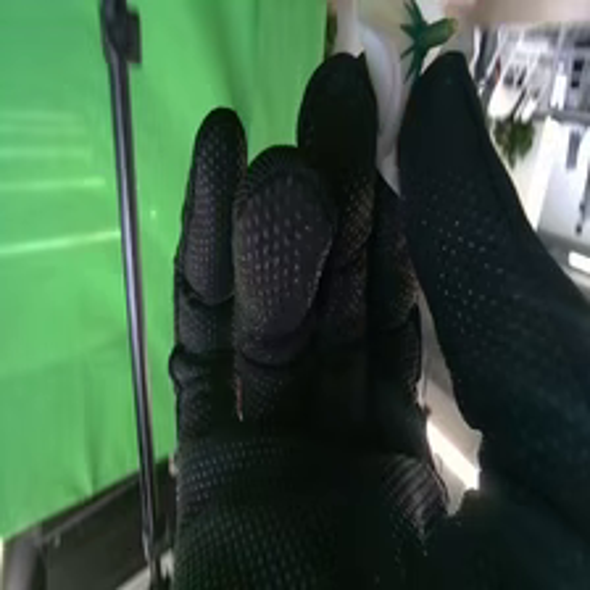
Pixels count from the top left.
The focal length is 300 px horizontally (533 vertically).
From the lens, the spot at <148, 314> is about 1.2 m away.
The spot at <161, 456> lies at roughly 1.4 m from the camera.
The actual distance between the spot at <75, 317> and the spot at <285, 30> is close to 1.0 m.
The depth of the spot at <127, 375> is 1.2 m.
